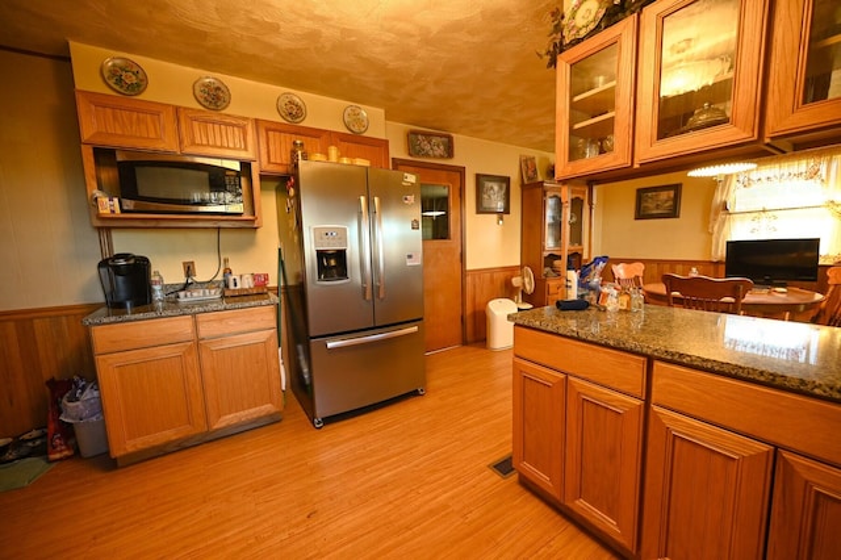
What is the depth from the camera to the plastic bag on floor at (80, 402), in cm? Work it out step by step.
Edge pixels: (77, 376), (76, 423)
True span across the line of sight ≈ 29.0 cm
Span in the image = sqrt((77 - 76)^2 + (423 - 376)^2) = 47 px
Focal length ≈ 320 px
Depth = focal length * true span / span in the image = 320 * 29.0 / 47 = 197.4 cm
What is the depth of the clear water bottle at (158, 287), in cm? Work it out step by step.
Edge pixels: (156, 270), (158, 301)
True span across the line of sight ≈ 22.6 cm
Span in the image = sqrt((158 - 156)^2 + (301 - 270)^2) = 31 px
Depth = focal length * true span / span in the image = 320 * 22.6 / 31 = 233.3 cm
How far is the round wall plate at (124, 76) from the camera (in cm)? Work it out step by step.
Edge pixels: (101, 76), (147, 76)
True span across the line of sight ≈ 29.8 cm
Span in the image = 147 - 101 = 46 px
Depth = focal length * true span / span in the image = 320 * 29.8 / 46 = 207.3 cm
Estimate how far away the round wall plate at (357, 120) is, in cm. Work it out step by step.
Edge pixels: (356, 105), (356, 134)
True span across the line of sight ≈ 26.1 cm
Span in the image = 134 - 105 = 29 px
Depth = focal length * true span / span in the image = 320 * 26.1 / 29 = 288.0 cm
